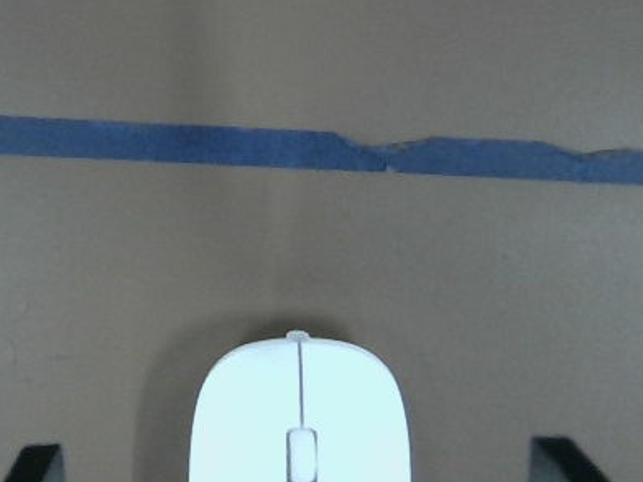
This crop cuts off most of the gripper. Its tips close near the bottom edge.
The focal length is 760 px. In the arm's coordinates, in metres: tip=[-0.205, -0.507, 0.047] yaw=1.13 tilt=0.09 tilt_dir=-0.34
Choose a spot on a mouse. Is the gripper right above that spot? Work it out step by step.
Mouse: pixel (300, 454)
Going straight down, the gripper lands at: (283, 394)
Gap right in the picture ≈ 0.003 m
Gap up in the picture ≈ -0.014 m
Picture right, in the arm's axes = (cos(yaw), sin(yaw)) = (cos(1.13), sin(1.13)) = (0.427, 0.904)
Picture up, in the arm's axes = (-sin(yaw), cos(yaw)) = (-0.904, 0.427)
Move = gap right × picture right + gap up × picture up = 0.003 × (0.427, 0.904) + (-0.014) × (-0.904, 0.427) = (0.014, -0.003) m
Goal = tip + move = (-0.205, -0.507) + (0.014, -0.003) = (-0.191, -0.510) m
Length of the move = √(0.014² + (-0.003)²) = 0.014 m
Lined up (within 0.02 m)? 0.014 < 0.02, so yes
